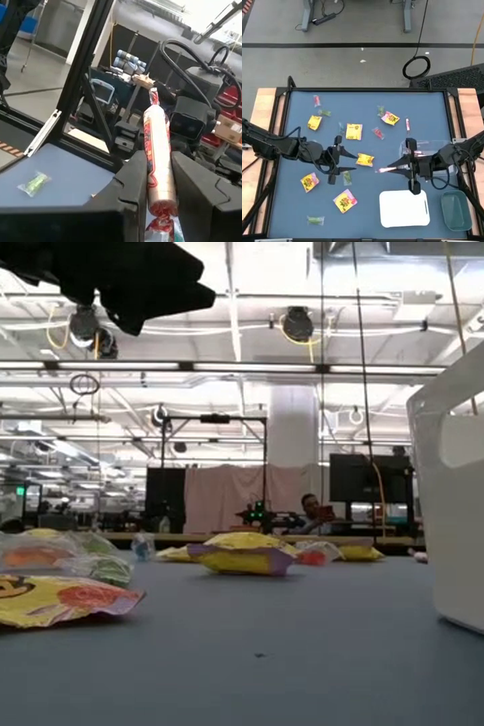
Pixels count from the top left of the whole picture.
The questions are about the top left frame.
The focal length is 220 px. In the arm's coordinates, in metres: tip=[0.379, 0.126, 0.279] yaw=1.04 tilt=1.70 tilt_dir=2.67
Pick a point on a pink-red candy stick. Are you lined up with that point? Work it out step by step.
Pink-red candy stick: pixel (158, 158)
Going straight down, the gripper lands at: (159, 159)
Offset right in the image ≈ -0.003 m
Offset up in the image ≈ -0.009 m
Image right, in the arm's axes = (cos(yaw), sin(yaw)) = (cos(1.04), sin(1.04)) = (0.506, 0.862)
Image up, in the arm's axes = (-sin(yaw), cos(yaw)) = (-0.862, 0.506)
Move = offset right · image right + offset up · image up = -0.003 · (0.506, 0.862) + (-0.009) · (-0.862, 0.506) = (0.006, -0.007) m
Target = tip + move = (0.379, 0.126) + (0.006, -0.007) = (0.385, 0.119) m
Length of the move = √(0.006² + (-0.007)²) = 0.009 m
Lined up (within 0.02 m)? 0.009 < 0.02, so yes
